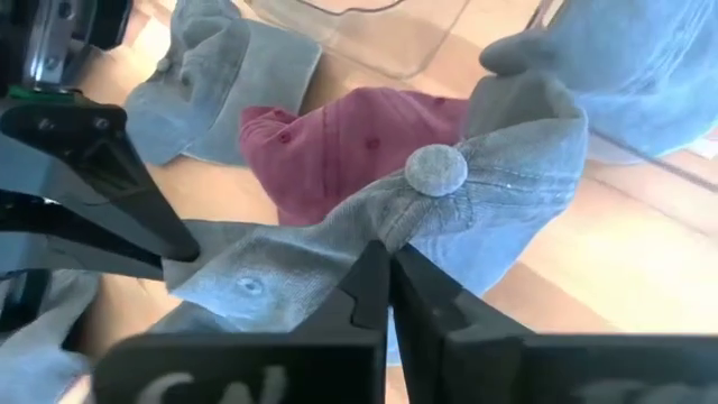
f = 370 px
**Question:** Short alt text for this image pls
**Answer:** Robot grippers handling faded fabric caps

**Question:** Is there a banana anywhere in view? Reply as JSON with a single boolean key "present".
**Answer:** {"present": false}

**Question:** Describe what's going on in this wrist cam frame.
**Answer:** Black gripper jaws are in among several soft fabric caps on a light wood-look surface. Most of the caps are faded blue-grey, and one is a dark pinkish red. A clear plastic-looking item sits near the top edge.

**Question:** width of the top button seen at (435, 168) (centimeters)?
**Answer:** 2 cm

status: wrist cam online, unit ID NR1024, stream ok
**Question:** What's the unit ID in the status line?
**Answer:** The unit ID is NR1024.

